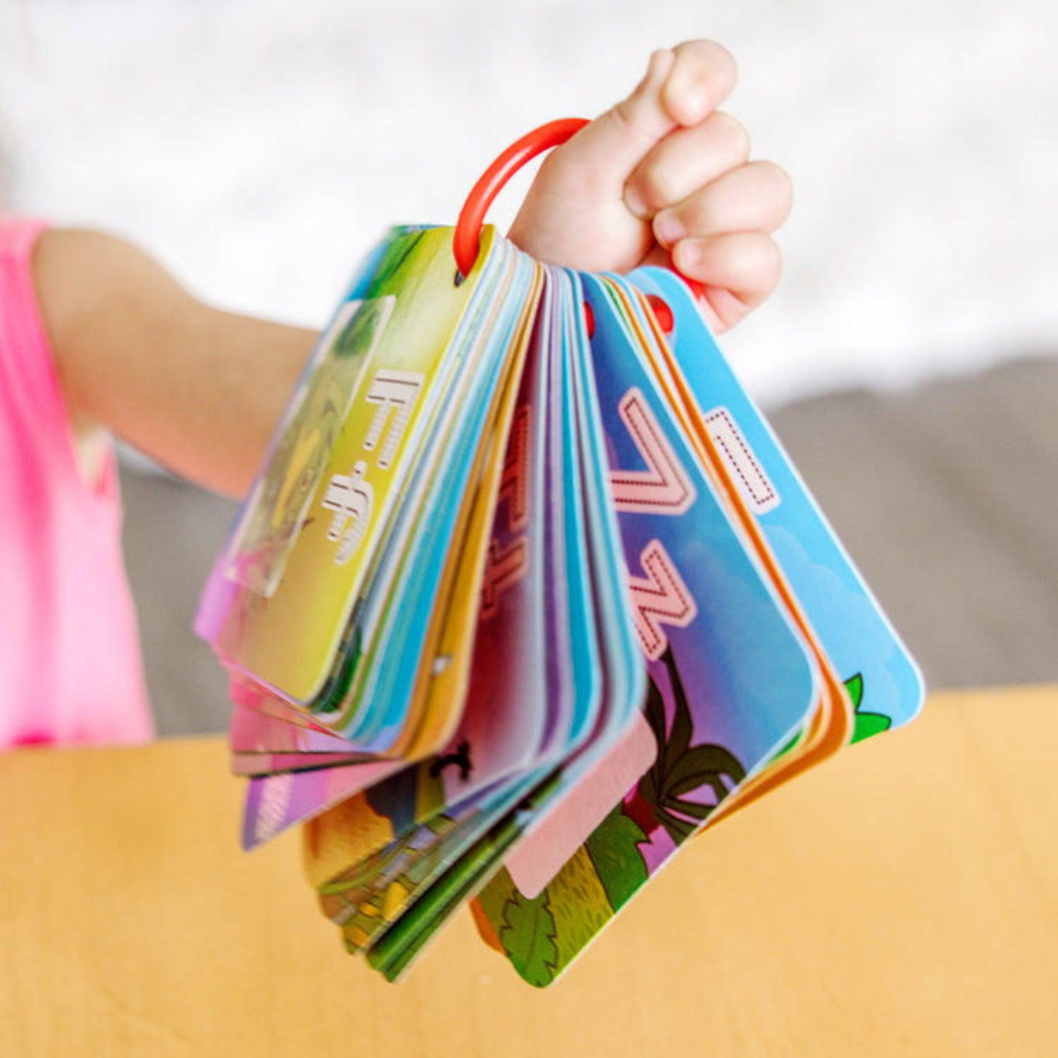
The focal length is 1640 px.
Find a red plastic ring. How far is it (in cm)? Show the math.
Location: (500, 179)
Edges: (453, 251), (562, 117)
Apparent span = √((562 - 453)² + (251 - 117)²) = 173 px
Physical span ≈ 3.2 cm
Distance from the camera = focal length · physical span / apparent span = 1640 · 3.2 / 173 = 30.3 cm
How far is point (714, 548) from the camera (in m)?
0.274
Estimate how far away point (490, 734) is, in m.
0.262
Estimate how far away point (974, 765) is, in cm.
42.3
